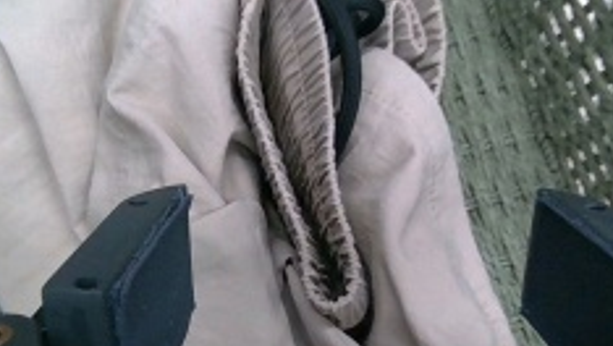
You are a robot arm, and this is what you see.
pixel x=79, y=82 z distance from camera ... 19 cm.
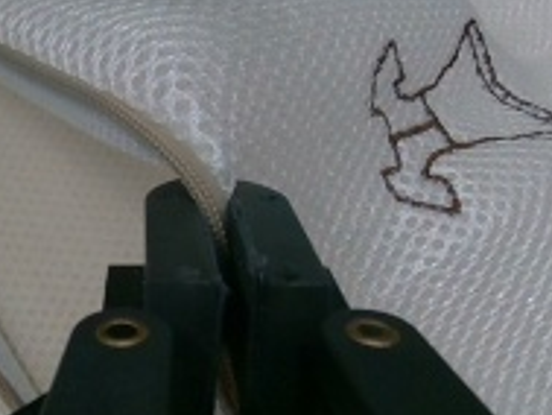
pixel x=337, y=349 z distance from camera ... 7 cm.
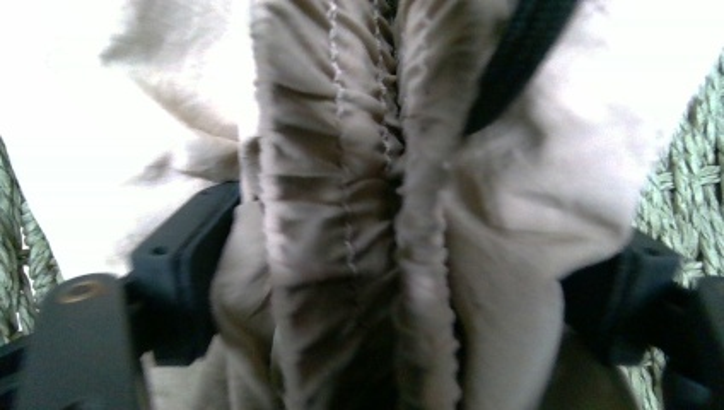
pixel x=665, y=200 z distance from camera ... 10 cm.
